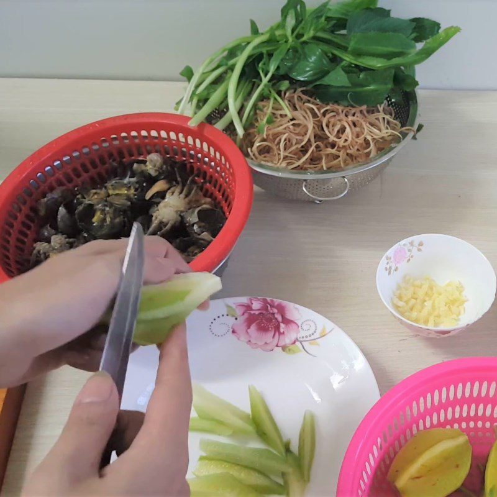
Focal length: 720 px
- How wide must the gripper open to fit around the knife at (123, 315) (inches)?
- 0.7 inches or so.
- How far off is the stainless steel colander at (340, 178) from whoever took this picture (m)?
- Looks like 0.775 meters.
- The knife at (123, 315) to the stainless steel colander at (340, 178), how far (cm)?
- Estimated: 30.1 centimeters.
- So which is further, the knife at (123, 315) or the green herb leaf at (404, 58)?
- The more distant is the green herb leaf.
